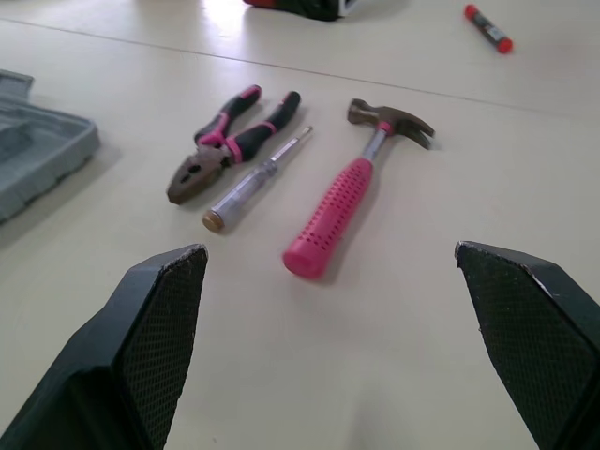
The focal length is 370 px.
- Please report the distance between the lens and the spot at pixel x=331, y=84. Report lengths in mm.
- 345 mm
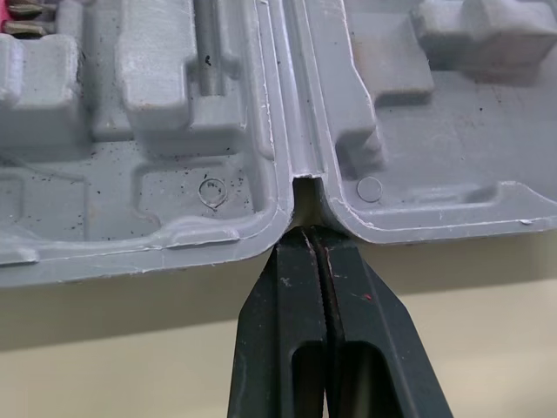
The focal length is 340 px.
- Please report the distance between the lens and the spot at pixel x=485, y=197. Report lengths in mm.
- 96 mm
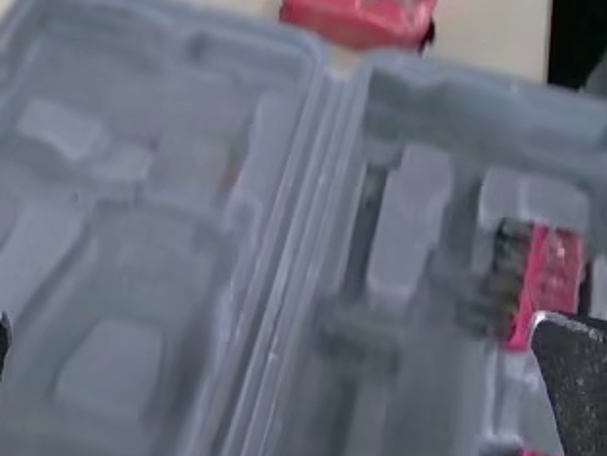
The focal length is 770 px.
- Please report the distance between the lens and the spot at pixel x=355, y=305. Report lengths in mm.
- 234 mm
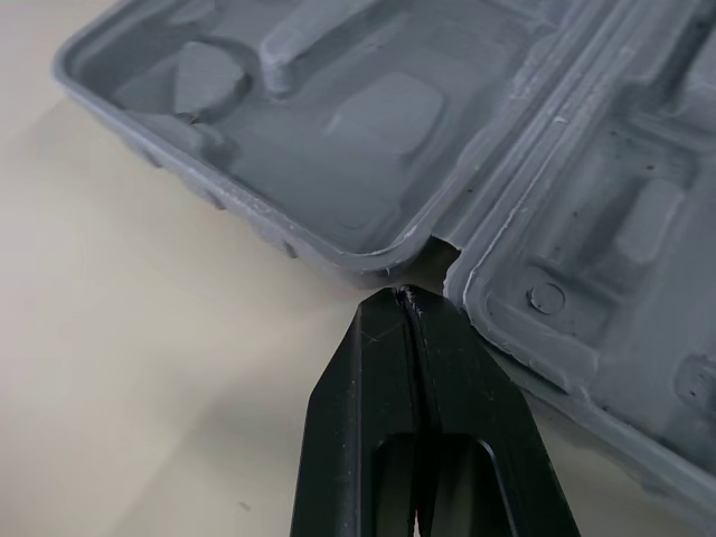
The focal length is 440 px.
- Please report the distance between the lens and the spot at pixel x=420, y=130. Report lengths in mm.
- 118 mm
